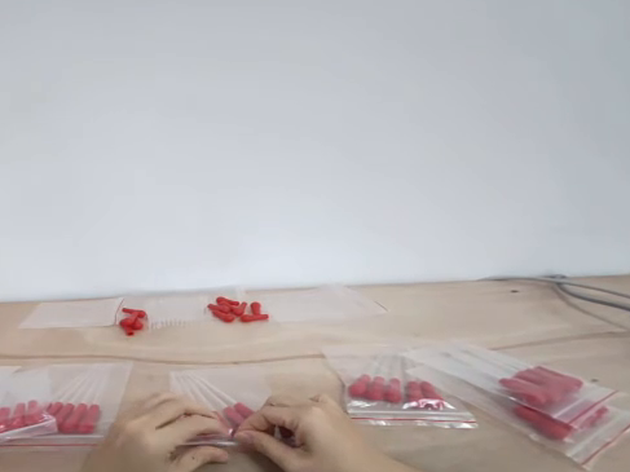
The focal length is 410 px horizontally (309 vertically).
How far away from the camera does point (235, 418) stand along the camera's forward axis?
0.33 metres

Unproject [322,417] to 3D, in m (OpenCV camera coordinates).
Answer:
(0.008, 0.171, 0.283)

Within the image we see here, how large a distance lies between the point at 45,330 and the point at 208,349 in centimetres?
23.7

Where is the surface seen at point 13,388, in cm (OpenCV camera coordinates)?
(-29.6, 20.0, 31.7)

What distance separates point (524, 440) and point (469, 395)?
0.196 feet

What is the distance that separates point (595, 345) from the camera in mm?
557

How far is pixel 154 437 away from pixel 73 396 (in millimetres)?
163

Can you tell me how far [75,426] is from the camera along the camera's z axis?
279 millimetres

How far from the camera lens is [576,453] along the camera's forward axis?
0.35 m

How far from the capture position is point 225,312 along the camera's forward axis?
0.54 meters

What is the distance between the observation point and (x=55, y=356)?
39.6 cm

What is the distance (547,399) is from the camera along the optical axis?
0.40 m

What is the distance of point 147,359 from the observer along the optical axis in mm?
415

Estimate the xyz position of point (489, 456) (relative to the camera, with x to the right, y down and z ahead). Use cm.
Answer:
(13.0, 22.6, 33.7)

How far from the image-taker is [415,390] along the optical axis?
40.9 centimetres
